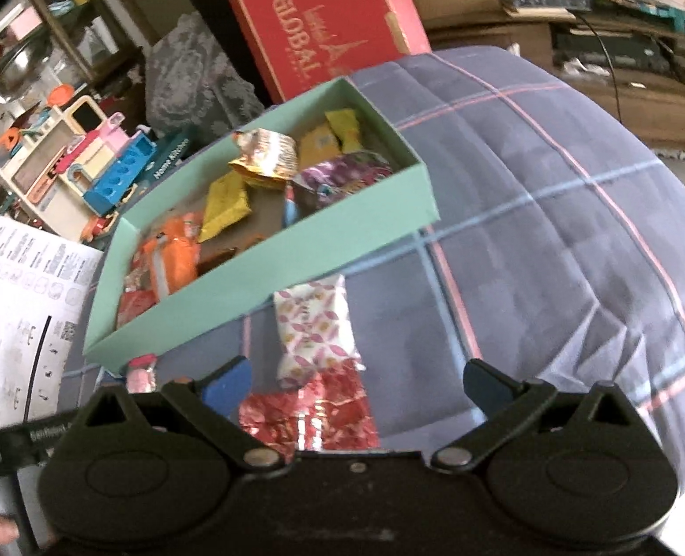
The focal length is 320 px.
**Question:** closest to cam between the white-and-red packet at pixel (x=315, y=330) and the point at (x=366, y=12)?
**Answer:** The white-and-red packet at pixel (x=315, y=330).

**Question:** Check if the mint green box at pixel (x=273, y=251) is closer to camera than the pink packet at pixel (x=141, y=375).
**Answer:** Yep.

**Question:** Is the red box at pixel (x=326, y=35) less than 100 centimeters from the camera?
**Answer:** Yep.

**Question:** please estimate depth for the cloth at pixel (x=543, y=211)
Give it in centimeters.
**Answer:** Approximately 21.0 centimeters.

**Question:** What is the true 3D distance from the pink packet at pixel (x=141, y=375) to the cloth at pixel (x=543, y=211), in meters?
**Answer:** Approximately 0.387 meters.

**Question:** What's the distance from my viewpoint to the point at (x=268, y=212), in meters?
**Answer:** Approximately 0.339 meters.

